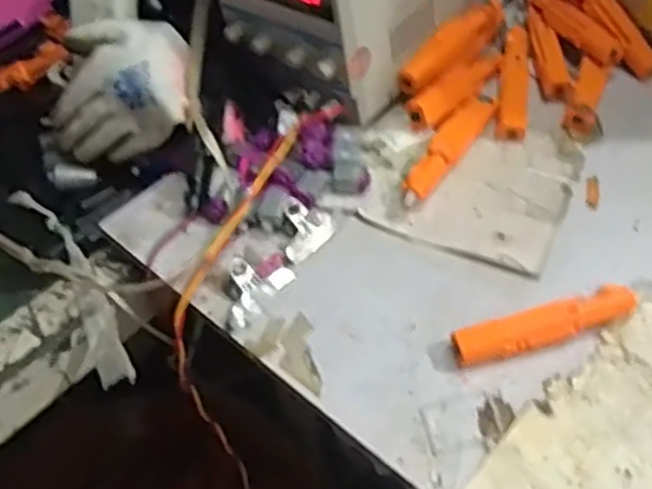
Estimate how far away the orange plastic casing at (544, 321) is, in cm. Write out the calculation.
Endpoints: (453, 351), (637, 296)
Actual span ≈ 12.4 cm
Span in the image = √((637 - 453)² + (351 - 296)²) = 192 px
Focal length ≈ 740 px
Depth = focal length · actual span / span in the image = 740 · 12.4 / 192 = 47.8 cm
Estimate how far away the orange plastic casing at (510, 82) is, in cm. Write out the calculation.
Endpoints: (516, 26), (510, 139)
Actual span ≈ 9.6 cm
Span in the image = √((516 - 510)² + (139 - 26)²) = 113 px
Depth = focal length · actual span / span in the image = 740 · 9.6 / 113 = 62.9 cm
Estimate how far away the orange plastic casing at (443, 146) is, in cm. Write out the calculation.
Endpoints: (488, 101), (406, 202)
Actual span ≈ 10.0 cm
Span in the image = √((488 - 406)² + (202 - 101)²) = 130 px
Depth = focal length · actual span / span in the image = 740 · 10.0 / 130 = 56.9 cm
